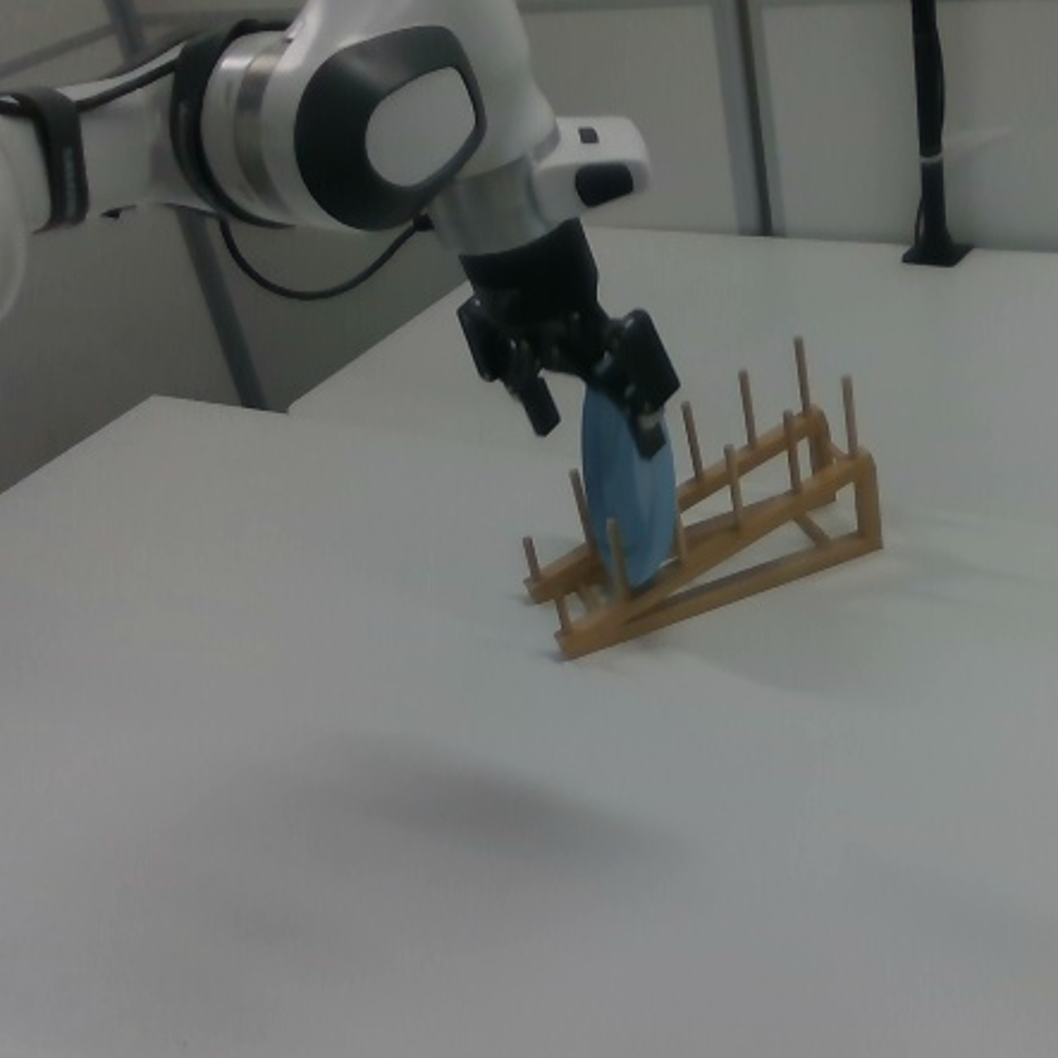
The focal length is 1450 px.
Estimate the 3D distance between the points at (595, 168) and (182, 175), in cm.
21.7
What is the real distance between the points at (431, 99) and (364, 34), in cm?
4.2
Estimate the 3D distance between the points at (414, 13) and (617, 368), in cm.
24.9
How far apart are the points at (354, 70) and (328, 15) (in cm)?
3.7
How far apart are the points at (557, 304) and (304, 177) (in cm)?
18.9
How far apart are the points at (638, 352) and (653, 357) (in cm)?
1.3
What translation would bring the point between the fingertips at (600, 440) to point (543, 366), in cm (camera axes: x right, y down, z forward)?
-3.3, -4.4, -4.1
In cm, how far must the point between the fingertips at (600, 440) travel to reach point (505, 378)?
7.4
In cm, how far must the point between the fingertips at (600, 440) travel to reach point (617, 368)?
7.6
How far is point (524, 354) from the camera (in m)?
0.904
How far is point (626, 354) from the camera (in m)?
0.858
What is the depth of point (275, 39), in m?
0.723
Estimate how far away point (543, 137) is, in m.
0.799
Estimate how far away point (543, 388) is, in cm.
96.7
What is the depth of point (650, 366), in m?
0.871
